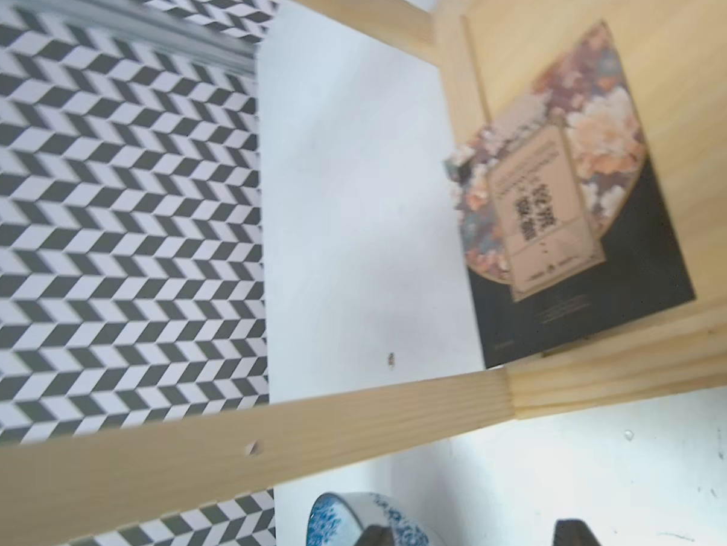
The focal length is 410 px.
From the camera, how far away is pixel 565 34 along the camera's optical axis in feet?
0.454

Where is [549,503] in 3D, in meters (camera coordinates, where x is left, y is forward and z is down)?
(-0.078, 0.151, 0.090)

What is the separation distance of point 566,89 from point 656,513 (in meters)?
0.140

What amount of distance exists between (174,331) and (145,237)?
0.113 metres

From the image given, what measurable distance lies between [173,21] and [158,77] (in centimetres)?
6.8

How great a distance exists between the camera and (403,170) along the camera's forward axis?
0.257 meters

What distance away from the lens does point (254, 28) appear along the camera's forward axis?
23.78 inches

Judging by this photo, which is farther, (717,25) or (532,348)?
(532,348)

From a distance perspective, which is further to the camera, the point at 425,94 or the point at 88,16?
the point at 88,16

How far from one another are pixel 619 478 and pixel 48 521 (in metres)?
0.160

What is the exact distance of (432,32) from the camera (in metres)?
0.208

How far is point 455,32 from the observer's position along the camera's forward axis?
0.193 metres

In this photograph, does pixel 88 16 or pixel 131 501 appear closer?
pixel 131 501

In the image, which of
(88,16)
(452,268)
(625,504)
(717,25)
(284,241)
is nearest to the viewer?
(717,25)

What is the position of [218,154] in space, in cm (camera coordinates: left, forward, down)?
(18.6, 61.6, -14.7)

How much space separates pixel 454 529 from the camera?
0.671ft

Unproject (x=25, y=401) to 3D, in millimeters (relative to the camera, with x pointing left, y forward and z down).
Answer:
(344, 499, 130)

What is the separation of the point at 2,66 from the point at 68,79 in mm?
51

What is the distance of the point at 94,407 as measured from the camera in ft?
1.703

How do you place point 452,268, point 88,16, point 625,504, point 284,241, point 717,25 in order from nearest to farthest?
point 717,25 < point 625,504 < point 452,268 < point 284,241 < point 88,16

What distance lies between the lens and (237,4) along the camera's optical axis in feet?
1.864

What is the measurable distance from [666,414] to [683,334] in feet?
0.107

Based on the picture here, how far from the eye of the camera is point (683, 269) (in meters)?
0.096
